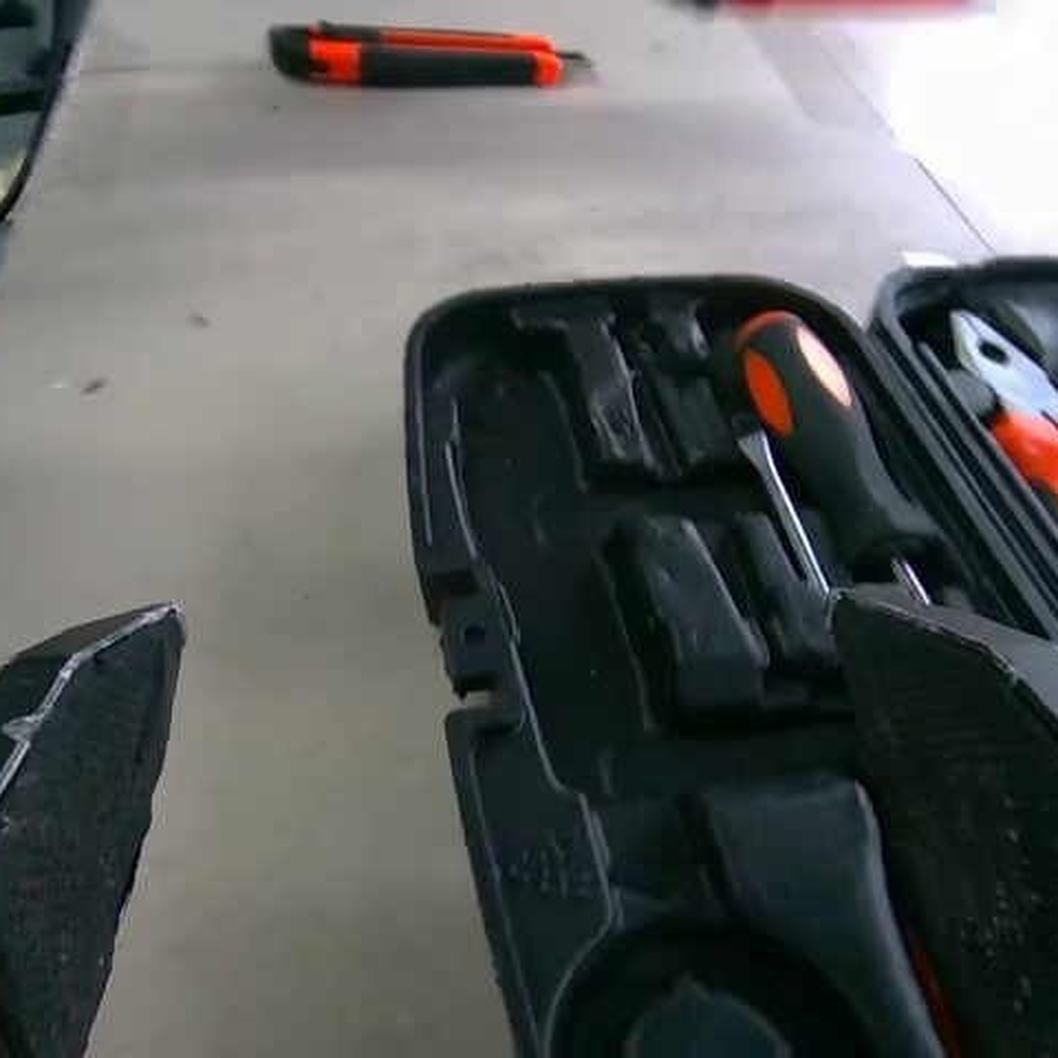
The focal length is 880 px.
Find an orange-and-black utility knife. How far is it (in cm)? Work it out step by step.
Location: (380, 56)
Edges: (271, 50), (568, 65)
Apparent size = sqrt((568 - 271)**2 + (65 - 50)**2) = 297 px
True size ~ 13.6 cm
Depth = focal length * true size / apparent size = 880 * 13.6 / 297 = 40.3 cm
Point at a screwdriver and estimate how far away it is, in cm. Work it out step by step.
Location: (801, 395)
Edges: (805, 480), (871, 441)
Apparent size = sqrt((871 - 805)**2 + (480 - 441)**2) = 77 px
True size ~ 2.0 cm
Depth = focal length * true size / apparent size = 880 * 2.0 / 77 = 22.9 cm
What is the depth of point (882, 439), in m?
0.229
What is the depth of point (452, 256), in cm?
31.4
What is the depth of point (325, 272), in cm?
30.7
